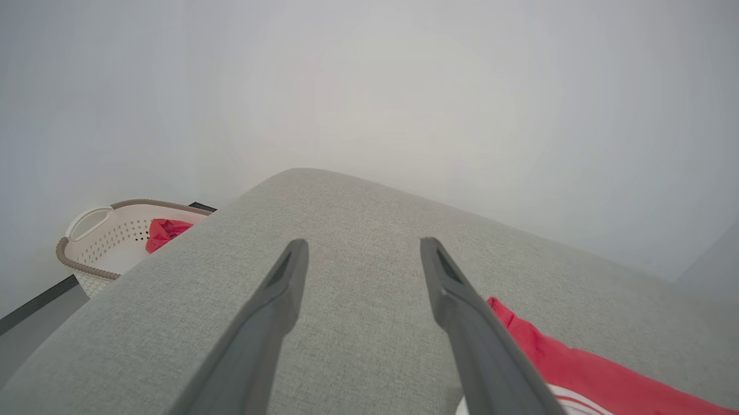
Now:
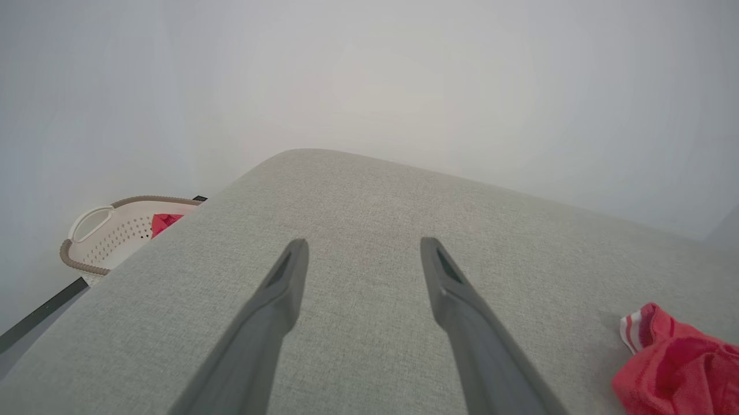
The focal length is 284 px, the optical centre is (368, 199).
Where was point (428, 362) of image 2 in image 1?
[420, 381]
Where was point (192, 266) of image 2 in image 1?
[204, 278]
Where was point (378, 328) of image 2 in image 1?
[376, 347]
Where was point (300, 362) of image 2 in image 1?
[305, 375]
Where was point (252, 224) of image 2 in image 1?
[261, 240]
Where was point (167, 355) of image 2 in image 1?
[181, 362]
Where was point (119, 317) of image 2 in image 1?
[134, 323]
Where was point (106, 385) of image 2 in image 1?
[121, 387]
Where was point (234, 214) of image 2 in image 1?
[244, 229]
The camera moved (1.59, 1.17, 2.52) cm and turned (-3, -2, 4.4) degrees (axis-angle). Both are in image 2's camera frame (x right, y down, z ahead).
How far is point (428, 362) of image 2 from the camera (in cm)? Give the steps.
In image 1: (420, 381)
Lens distortion: small
Corrected for the turn = (420, 381) rotated by (3, 2, -4.4) degrees = (442, 357)
Shift in x = 442 − 428 = 14 px
Pixels from centre = 442 − 368 = 74 px
Depth = (focal length × move right − pixels from centre × move ahead) ÷ shift = (284 × 1.59 − 74 × 2.52) ÷ 14 = (451.56 − 186.48) ÷ 14 = 265.08 ÷ 14 = 18.9 cm
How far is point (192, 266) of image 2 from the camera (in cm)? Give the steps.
In image 1: (204, 278)
Lens distortion: small
Corrected for the turn = (204, 278) rotated by (3, 2, -4.4) degrees = (225, 272)
Shift in x = 225 − 192 = 33 px
Pixels from centre = 225 − 368 = -143 px
Depth = (focal length × move right − pixels from centre × move ahead) ÷ shift = (284 × 1.59 − (-143) × 2.52) ÷ 33 = (451.56 − (-360.36)) ÷ 33 = 811.92 ÷ 33 = 24.6 cm
